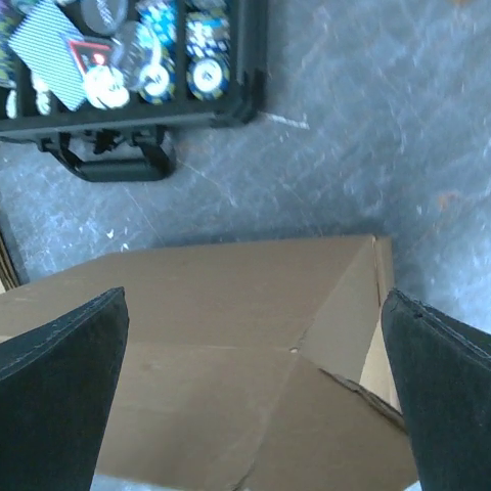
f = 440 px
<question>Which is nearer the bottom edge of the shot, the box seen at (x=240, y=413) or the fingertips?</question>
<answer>The box seen at (x=240, y=413)</answer>
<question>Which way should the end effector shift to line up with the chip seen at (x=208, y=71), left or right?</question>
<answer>Left</answer>
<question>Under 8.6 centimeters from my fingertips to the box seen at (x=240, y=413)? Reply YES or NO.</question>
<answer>YES</answer>
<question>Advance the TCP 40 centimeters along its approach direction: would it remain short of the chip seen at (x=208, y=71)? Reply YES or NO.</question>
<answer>NO</answer>
